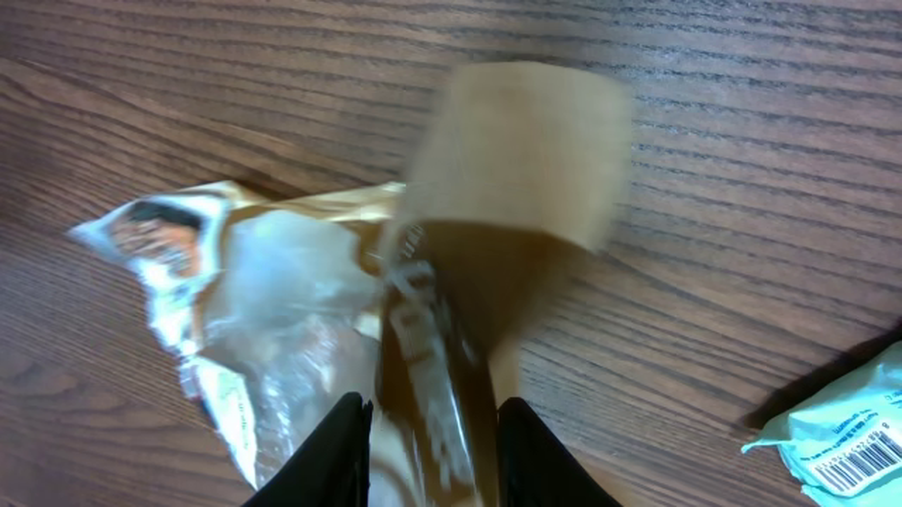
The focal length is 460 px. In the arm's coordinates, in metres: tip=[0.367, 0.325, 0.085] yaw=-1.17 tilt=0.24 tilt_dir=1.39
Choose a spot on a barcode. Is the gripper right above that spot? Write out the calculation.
Barcode: pixel (850, 471)
Where the gripper would land: (493, 276)
Offset right in the image ≈ 0.123 m
Offset up in the image ≈ -0.053 m
Image right, in the arm's axes = (cos(yaw), sin(yaw)) = (cos(-1.17), sin(-1.17)) = (0.390, -0.921)
Image up, in the arm's axes = (-sin(yaw), cos(yaw)) = (0.921, 0.390)
Move = offset right × image right + offset up × image up = 0.123 × (0.390, -0.921) + (-0.053) × (0.921, 0.390) = (-0.001, -0.134) m
Target = tip + move = (0.367, 0.325) + (-0.001, -0.134) = (0.366, 0.191) m
Distance to move = √((-0.001)² + (-0.134)²) = 0.134 m
Lined up (within 0.02 m)? 0.134 ≥ 0.02, so no
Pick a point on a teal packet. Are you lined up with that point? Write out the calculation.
Teal packet: pixel (835, 437)
Where the gripper would land: (493, 276)
Offset right in the image ≈ 0.116 m
Offset up in the image ≈ -0.042 m
Image right, in the arm's axes = (cos(yaw), sin(yaw)) = (cos(-1.17), sin(-1.17)) = (0.390, -0.921)
Image up, in the arm's axes = (-sin(yaw), cos(yaw)) = (0.921, 0.390)
Move = offset right × image right + offset up × image up = 0.116 × (0.390, -0.921) + (-0.042) × (0.921, 0.390) = (0.007, -0.123) m
Target = tip + move = (0.367, 0.325) + (0.007, -0.123) = (0.374, 0.202) m
Distance to move = √(0.007² + (-0.123)²) = 0.123 m
Lined up (within 0.02 m)? 0.123 ≥ 0.02, so no
